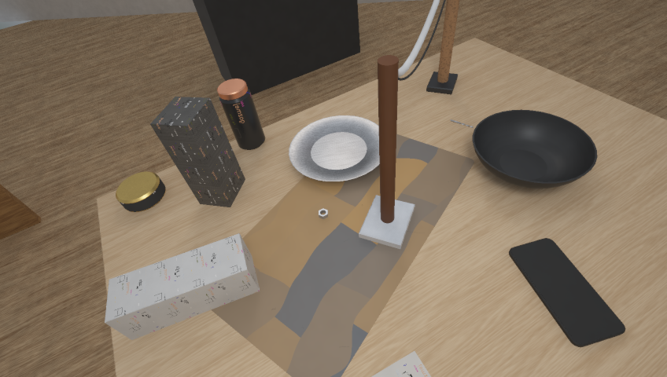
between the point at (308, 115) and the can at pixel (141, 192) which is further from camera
the point at (308, 115)
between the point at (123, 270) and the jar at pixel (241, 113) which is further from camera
the jar at pixel (241, 113)
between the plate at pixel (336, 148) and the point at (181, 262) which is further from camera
the plate at pixel (336, 148)
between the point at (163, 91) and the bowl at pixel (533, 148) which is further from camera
the point at (163, 91)
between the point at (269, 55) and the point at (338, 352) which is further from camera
the point at (269, 55)
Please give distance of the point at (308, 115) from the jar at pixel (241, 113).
18.8 centimetres
